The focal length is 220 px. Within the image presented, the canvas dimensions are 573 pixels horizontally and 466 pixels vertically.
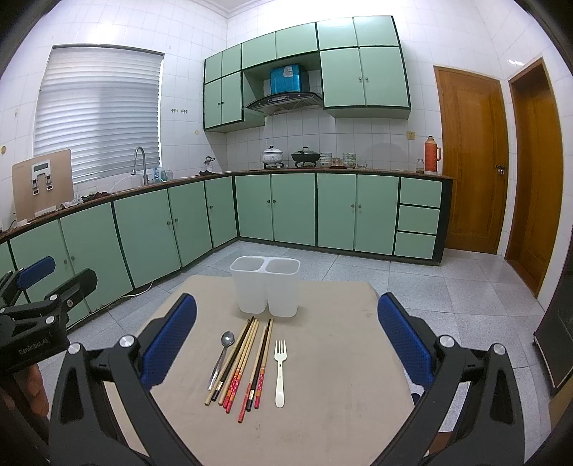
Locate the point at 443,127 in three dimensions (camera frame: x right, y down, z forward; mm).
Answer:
(1588, -1086, 1616)

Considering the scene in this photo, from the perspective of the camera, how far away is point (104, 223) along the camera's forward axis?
3.582 feet

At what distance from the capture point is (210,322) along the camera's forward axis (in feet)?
1.524

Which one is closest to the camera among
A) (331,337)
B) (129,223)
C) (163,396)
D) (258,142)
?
(163,396)

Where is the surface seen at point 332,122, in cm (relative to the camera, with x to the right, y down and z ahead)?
(49.1, -122.2, 214.0)

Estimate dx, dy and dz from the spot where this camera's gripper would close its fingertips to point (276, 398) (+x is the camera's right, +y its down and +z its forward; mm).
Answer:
(-19, 225, 151)

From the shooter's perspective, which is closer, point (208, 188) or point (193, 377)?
point (193, 377)

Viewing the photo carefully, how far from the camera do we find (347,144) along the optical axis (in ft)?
7.071

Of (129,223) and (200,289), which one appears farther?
(129,223)

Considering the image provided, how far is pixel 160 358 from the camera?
0.231ft

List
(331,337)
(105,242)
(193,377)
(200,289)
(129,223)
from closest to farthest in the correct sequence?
(193,377) < (331,337) < (200,289) < (105,242) < (129,223)

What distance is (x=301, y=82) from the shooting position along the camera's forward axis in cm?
191.0

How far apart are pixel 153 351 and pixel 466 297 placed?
1771mm

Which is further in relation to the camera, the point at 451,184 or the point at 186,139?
the point at 186,139

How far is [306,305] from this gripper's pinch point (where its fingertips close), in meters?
0.424

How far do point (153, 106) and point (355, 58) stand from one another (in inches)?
80.57

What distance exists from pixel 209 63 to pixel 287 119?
1.334 meters

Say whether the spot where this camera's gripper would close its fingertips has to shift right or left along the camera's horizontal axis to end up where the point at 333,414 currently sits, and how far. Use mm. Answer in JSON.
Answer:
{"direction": "right", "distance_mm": 68}

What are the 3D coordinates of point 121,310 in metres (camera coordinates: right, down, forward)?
(-1.178, 0.542, 1.160)

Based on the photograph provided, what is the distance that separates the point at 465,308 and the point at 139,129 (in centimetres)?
312.4

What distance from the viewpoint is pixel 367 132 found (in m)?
2.018

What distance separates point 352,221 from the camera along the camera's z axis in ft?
6.120

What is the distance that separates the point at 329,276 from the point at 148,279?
1.431 m

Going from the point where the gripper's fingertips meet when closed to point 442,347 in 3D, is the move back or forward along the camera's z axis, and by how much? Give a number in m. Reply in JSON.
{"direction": "back", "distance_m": 0.066}

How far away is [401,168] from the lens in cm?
197.0

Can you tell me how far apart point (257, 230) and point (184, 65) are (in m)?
2.255

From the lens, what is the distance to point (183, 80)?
190.5 centimetres
